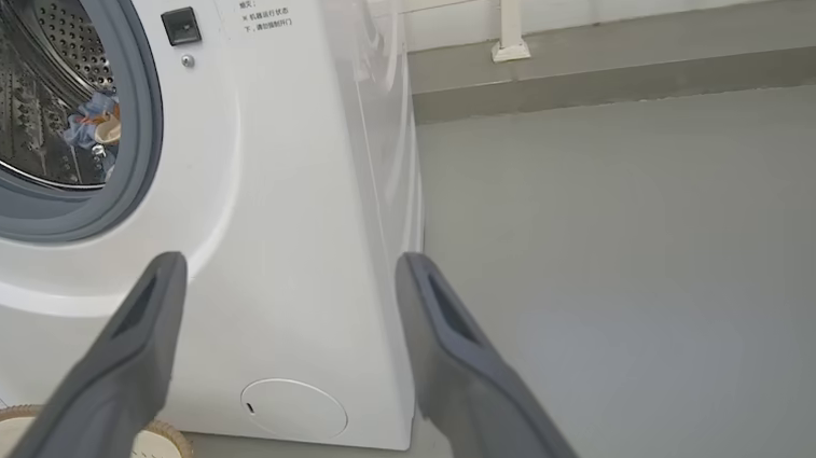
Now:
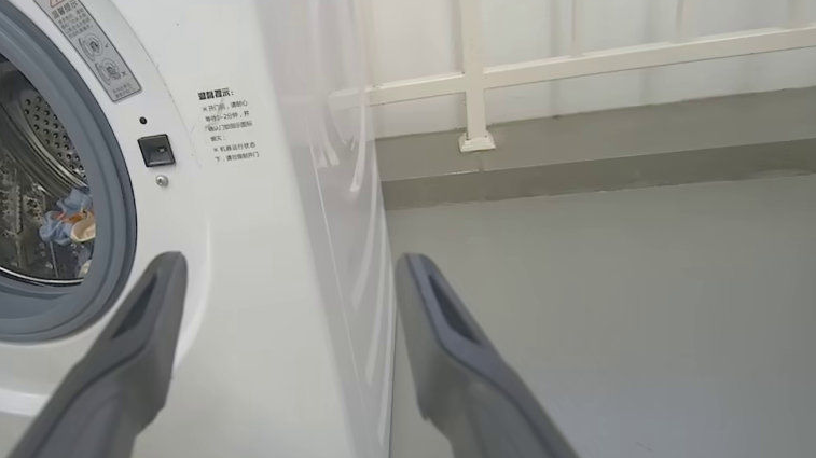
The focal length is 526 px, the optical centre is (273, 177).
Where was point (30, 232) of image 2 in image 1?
[53, 145]
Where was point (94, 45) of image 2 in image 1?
out of view
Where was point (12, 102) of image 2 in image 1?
[26, 11]
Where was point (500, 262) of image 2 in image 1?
[533, 173]
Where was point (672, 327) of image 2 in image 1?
[712, 233]
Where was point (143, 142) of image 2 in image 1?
[167, 18]
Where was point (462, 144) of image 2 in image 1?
[496, 54]
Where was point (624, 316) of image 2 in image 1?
[662, 224]
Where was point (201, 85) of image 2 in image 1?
out of view
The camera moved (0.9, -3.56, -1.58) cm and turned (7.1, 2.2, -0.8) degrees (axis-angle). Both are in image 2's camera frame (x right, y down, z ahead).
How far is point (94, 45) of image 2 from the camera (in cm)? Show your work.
Match in image 1: out of view, so can't triangulate
Estimated depth ~ 32.7 cm
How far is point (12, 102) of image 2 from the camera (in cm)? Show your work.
Match in image 1: (26, 11)
Lens distortion: small
Corrected for the turn = (26, 11) rotated by (-7.1, -2.2, 0.8) degrees = (11, 74)
Shift in y = 74 - 102 = -28 px
Pixels from centre = 74 - 177 = -103 px
Depth = (focal length * move down - pixels from centre * move ahead) / shift = (526 * (-3.56) - (-103) * (-1.58)) / (-28) = (-1872.56 - 162.74) / (-28) = -2035.3 / (-28) = 72.7 cm
